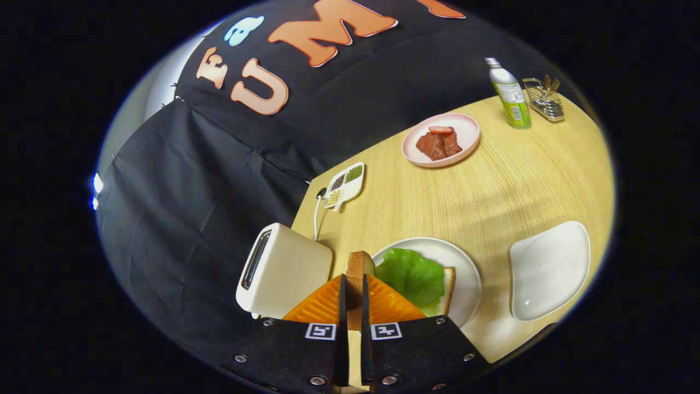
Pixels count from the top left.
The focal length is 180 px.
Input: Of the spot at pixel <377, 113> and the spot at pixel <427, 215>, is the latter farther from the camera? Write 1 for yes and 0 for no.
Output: 0
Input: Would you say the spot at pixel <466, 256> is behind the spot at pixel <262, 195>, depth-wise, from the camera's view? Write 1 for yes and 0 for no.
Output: 0
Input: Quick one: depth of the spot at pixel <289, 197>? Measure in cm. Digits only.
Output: 101.8
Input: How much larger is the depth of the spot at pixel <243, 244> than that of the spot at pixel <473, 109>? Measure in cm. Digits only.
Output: 42.1
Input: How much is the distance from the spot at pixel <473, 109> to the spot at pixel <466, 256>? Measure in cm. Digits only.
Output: 46.7
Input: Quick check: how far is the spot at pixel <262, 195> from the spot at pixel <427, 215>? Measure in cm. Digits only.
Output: 92.5
